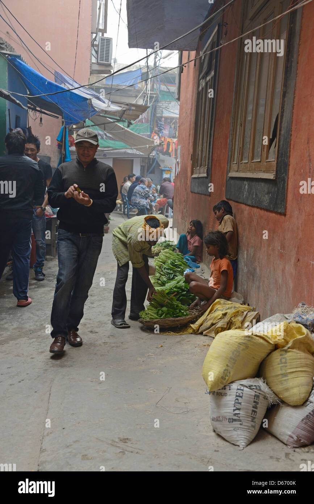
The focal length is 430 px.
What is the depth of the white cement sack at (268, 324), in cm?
285.9
